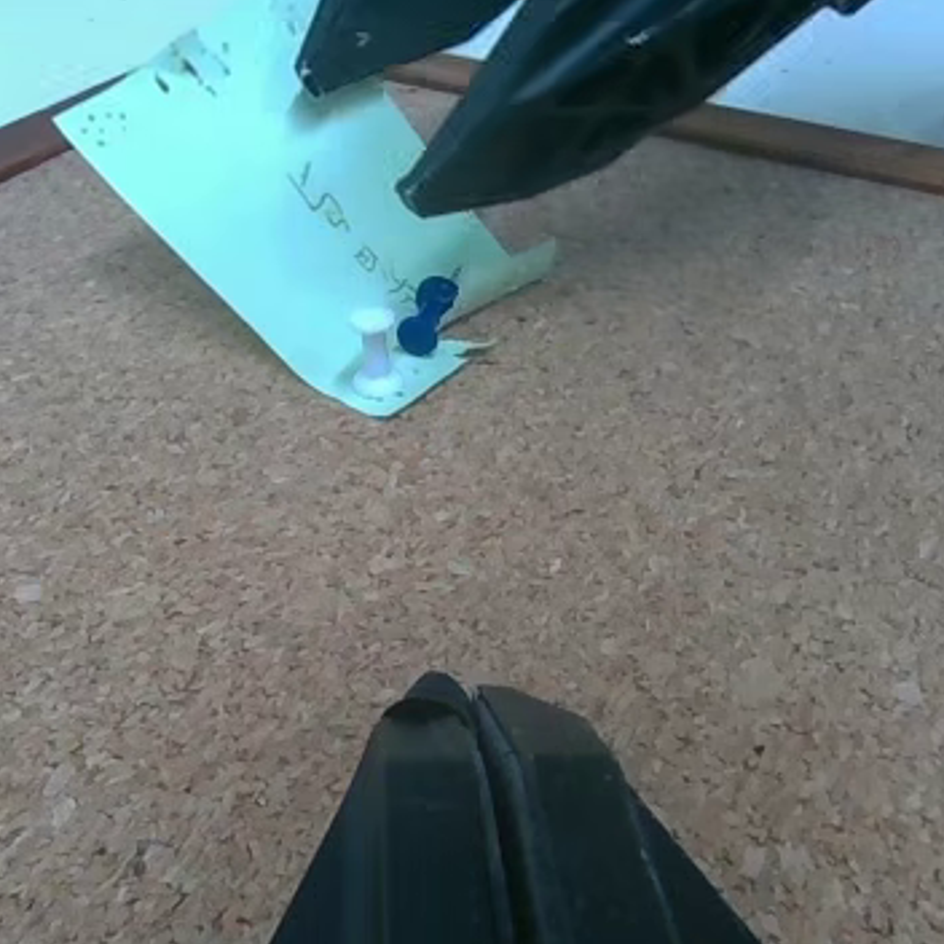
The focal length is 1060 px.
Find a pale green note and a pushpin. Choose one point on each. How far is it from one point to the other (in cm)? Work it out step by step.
Pale green note: at (266, 181), depth ≈ 17.0 cm
Pushpin: at (433, 299), depth ≈ 16.8 cm
Offset across the image ≈ 3.4 cm
Depth offset = 17.0 - 16.8 = 0.2 cm
Total distance = √(offset across the image² + depth offset²) = √(3.4² + 0.2²) = 3.4 cm
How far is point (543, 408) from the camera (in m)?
0.156
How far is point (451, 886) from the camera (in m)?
0.068
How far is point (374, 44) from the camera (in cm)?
16.4
